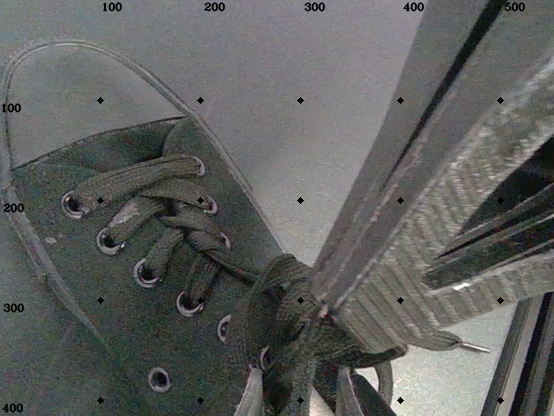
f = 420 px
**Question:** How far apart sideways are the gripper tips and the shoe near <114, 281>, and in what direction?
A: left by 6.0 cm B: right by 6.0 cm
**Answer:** A

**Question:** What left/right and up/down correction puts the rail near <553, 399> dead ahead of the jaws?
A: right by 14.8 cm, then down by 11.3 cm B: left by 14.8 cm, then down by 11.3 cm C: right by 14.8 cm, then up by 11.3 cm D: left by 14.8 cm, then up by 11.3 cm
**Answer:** A

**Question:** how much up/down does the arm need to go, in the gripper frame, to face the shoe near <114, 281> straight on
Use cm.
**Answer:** up by 0.4 cm

